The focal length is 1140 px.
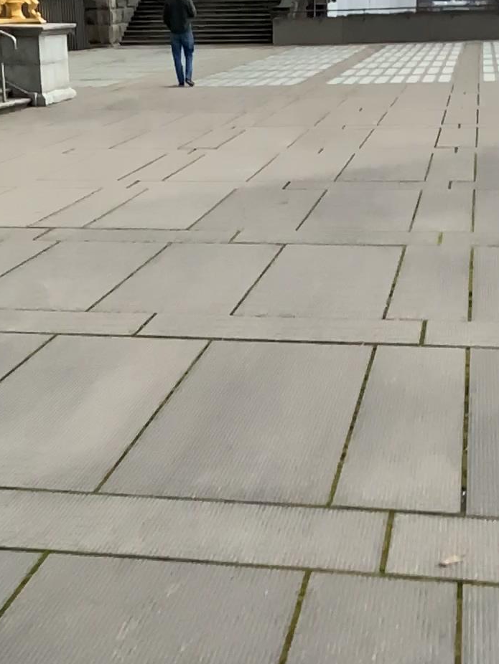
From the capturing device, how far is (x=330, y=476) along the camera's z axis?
369cm

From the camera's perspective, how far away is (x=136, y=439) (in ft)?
13.2

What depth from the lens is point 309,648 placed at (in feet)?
8.87

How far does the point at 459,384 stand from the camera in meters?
4.52

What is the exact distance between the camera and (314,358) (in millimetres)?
4860

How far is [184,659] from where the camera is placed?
267 centimetres

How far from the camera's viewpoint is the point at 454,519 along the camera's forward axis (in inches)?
133
